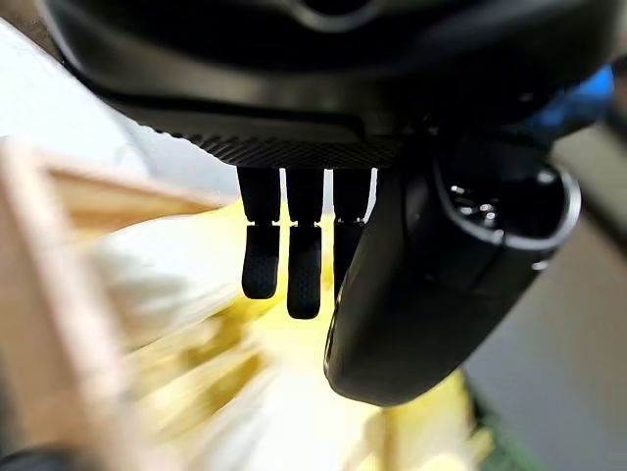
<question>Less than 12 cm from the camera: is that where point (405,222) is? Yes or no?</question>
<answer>Yes</answer>
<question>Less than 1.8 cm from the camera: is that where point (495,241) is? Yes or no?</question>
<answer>No</answer>
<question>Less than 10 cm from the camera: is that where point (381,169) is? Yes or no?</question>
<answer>Yes</answer>
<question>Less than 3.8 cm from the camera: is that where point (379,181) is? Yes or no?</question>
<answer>No</answer>
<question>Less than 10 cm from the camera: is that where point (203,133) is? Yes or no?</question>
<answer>Yes</answer>
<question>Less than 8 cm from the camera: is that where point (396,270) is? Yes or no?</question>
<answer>Yes</answer>
